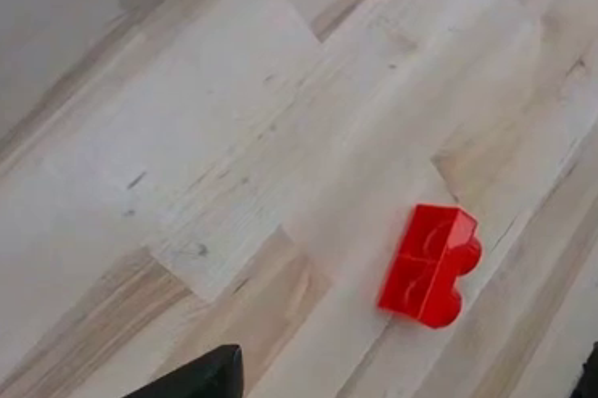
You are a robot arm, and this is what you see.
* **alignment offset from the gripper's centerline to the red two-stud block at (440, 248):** 29 mm to the right, 26 mm down.
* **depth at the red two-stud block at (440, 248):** 273 mm.
